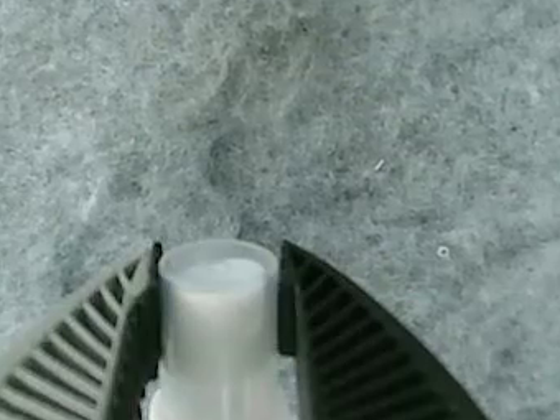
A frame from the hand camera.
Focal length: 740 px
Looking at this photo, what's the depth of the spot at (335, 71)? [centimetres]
That's 16.8cm.
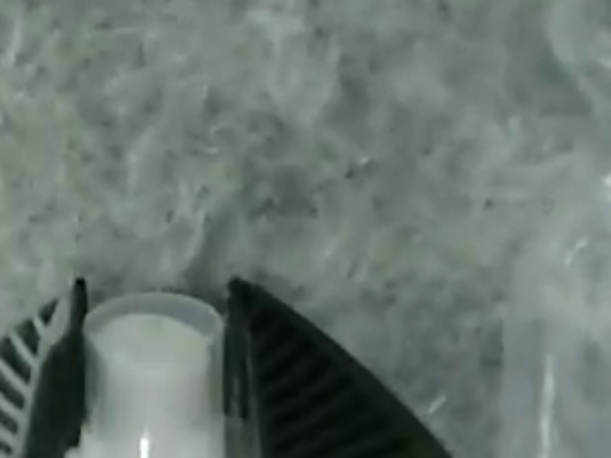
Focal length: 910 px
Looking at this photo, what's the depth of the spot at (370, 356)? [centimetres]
That's 12.6cm.
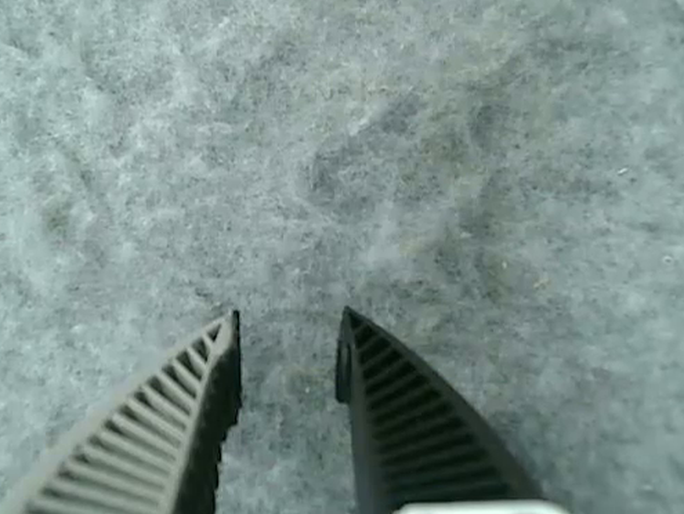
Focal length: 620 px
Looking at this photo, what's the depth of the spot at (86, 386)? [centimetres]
That's 14.0cm.
